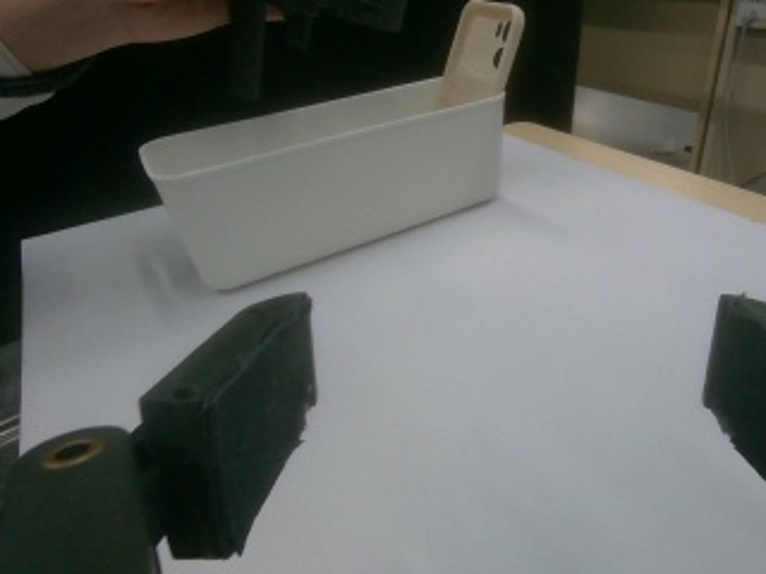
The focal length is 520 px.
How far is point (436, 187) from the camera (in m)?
0.434
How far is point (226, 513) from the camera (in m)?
0.066
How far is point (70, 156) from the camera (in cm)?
86.2
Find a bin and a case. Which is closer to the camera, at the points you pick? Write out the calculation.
Bin: at (329, 180), depth ≈ 37.7 cm
Case: at (484, 49), depth ≈ 45.0 cm
Compare the depths: 37.7 < 45.0
Answer: bin
